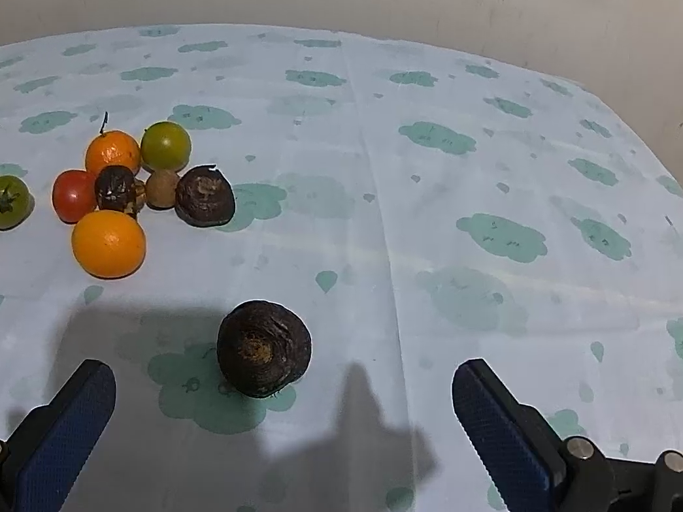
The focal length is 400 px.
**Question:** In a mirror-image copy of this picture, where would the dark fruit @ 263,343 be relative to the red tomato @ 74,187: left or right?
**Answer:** left

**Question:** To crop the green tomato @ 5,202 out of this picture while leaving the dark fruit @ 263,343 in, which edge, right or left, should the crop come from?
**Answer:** left

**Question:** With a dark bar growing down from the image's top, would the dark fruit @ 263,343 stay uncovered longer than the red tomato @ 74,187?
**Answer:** yes

